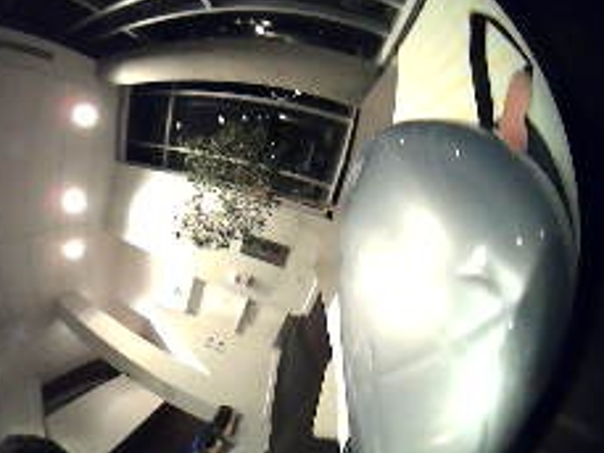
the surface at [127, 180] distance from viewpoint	2.75 meters
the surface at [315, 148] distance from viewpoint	3.22 meters
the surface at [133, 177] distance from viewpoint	2.75 meters
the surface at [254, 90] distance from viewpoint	2.84 meters
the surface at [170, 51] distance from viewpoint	1.58 meters
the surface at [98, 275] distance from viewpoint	2.75 meters
